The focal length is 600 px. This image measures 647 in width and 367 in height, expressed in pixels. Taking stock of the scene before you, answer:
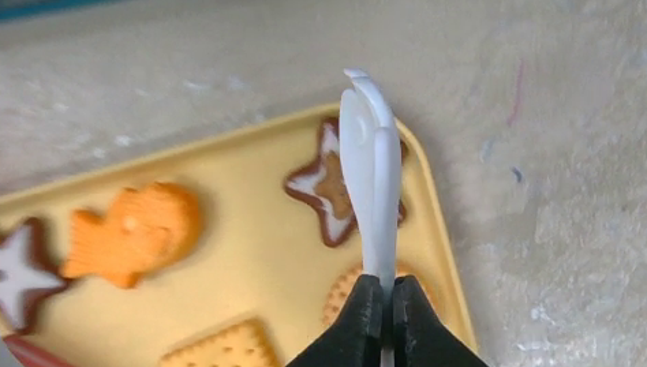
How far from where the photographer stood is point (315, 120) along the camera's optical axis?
24.8 cm

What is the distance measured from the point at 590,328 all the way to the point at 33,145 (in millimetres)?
253

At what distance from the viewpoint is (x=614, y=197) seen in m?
0.240

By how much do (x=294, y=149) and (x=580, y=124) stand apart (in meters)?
0.121

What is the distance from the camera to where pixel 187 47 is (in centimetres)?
26.0

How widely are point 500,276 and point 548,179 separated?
4.6cm

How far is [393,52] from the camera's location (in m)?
0.250

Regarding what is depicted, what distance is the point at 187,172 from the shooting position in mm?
259

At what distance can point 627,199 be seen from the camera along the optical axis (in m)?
0.239

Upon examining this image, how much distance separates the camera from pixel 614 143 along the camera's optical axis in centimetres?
24.0

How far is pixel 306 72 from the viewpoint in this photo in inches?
10.02

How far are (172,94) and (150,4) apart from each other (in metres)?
0.038

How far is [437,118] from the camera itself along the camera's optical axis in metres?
0.249

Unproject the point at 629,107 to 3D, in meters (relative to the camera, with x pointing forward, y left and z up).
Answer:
(0.238, -0.129, 0.033)

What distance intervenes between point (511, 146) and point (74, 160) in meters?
0.186

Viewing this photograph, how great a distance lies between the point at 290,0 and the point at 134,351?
6.46 inches

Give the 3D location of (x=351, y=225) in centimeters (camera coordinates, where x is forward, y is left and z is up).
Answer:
(24.4, -1.2, -1.8)

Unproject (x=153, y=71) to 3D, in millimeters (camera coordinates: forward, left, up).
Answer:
(263, 70, 46)

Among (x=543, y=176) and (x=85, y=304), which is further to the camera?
(x=85, y=304)

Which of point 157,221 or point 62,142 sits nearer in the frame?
point 157,221

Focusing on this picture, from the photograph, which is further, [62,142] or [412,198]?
[62,142]
